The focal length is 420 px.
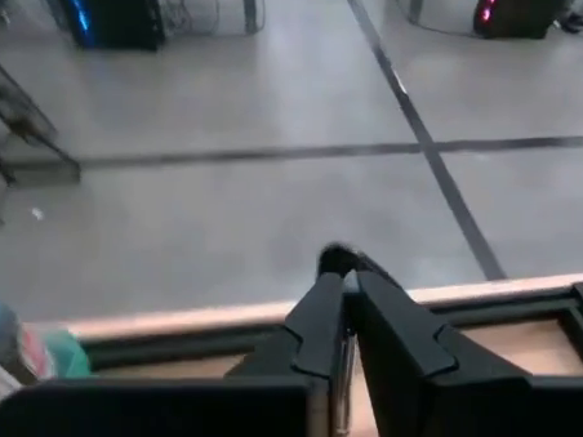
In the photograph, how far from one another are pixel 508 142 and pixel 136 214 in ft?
5.559

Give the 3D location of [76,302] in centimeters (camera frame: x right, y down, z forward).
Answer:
(-65.5, 25.7, 131.5)

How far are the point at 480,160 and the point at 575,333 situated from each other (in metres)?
1.680

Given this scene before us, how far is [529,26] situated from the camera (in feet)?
8.933

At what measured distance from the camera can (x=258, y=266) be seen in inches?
56.06

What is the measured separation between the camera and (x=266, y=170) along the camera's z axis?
1.765 meters

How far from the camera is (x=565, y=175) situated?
178.2cm

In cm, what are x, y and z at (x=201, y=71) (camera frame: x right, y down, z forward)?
(-48.9, -80.9, 231.8)

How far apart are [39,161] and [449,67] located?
87.15 inches

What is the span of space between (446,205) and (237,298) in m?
0.900

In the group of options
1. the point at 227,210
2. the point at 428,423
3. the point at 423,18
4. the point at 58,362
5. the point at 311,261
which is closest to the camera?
the point at 428,423

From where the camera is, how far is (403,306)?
82mm

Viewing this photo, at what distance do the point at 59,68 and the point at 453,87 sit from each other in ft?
7.073

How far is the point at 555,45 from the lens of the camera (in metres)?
2.725

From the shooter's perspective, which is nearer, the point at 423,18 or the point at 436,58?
the point at 436,58

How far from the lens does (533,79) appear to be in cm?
239.0

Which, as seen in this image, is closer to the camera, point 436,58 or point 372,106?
point 372,106

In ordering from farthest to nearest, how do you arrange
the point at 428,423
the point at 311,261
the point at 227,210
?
the point at 227,210, the point at 311,261, the point at 428,423

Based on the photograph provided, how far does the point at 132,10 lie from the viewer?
7.476 ft

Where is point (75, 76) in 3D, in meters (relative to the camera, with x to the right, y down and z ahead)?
(-1.127, -0.743, 2.233)

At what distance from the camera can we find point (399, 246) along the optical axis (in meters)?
1.490

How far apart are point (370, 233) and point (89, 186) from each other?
110.3 centimetres
